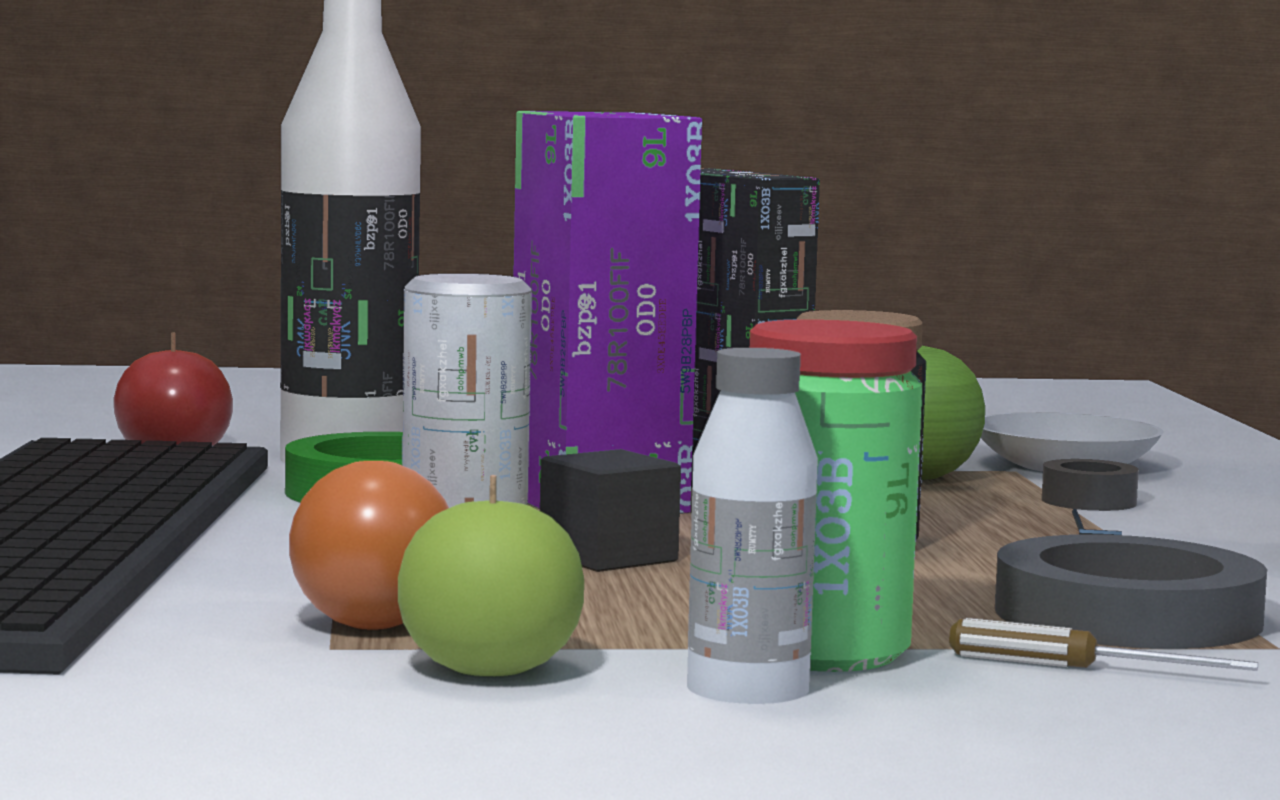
nearer item, the ball at (359, 539) vs the point at (536, 370) = the ball at (359, 539)
the ball at (359, 539) distance from the point at (62, 462) = 0.4 meters
additional distance the point at (910, 300) beyond the screwdriver at (1056, 646) = 3.0 meters
the point at (19, 302) camera depth = 4.2 meters
depth of the point at (387, 439) = 1.3 meters
the point at (208, 506) z distance from camera = 1.1 meters
camera range to the point at (874, 22) = 3.8 meters
